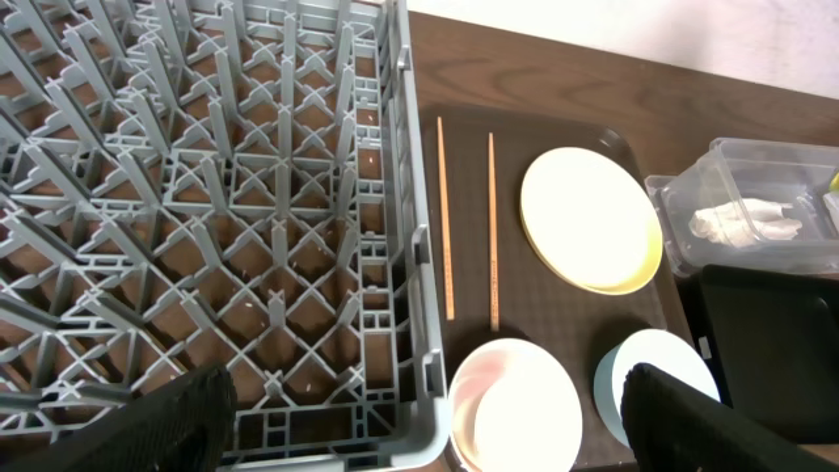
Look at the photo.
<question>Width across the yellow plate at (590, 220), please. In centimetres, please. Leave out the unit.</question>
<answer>18.4</answer>
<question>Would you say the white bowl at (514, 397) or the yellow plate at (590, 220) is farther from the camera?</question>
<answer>yellow plate</answer>
